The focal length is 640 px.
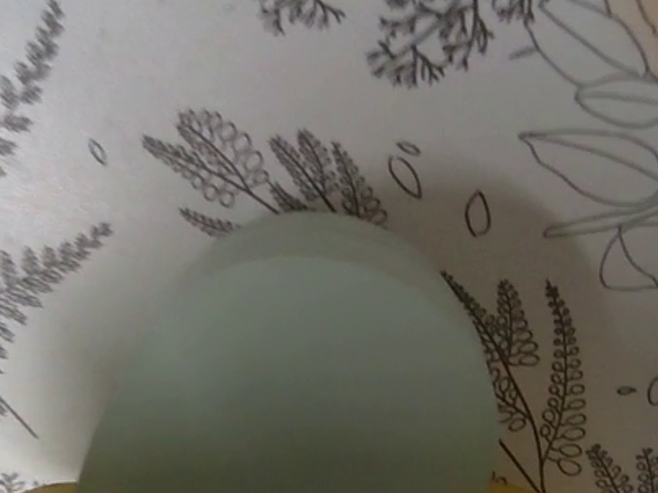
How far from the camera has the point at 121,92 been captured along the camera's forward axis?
0.078 meters

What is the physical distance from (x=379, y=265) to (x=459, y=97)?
2.6 cm

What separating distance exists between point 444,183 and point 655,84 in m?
0.026

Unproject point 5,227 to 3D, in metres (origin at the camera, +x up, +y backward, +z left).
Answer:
(0.003, -0.084, 0.045)

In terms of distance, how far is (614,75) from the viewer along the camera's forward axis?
3.04 inches

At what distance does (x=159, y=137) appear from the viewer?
0.080 metres

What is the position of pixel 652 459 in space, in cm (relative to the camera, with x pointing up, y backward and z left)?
(-3.0, -9.2, -4.5)

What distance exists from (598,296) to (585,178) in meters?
0.016

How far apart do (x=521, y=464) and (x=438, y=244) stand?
0.035m

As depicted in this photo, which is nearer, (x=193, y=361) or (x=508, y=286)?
(x=193, y=361)

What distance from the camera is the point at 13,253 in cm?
8.5

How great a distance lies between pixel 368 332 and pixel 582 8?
4.4cm

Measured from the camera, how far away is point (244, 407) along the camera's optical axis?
0.064m

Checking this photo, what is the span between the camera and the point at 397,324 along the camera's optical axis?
0.208 feet

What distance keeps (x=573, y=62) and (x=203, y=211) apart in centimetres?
4.8

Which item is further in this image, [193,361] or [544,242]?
[544,242]

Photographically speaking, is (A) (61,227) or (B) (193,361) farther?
(A) (61,227)

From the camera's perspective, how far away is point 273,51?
0.077 m

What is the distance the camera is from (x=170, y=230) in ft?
0.275

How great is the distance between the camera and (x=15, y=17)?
0.076 meters

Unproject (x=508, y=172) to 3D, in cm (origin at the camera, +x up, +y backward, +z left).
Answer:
(0.9, -8.1, -2.2)
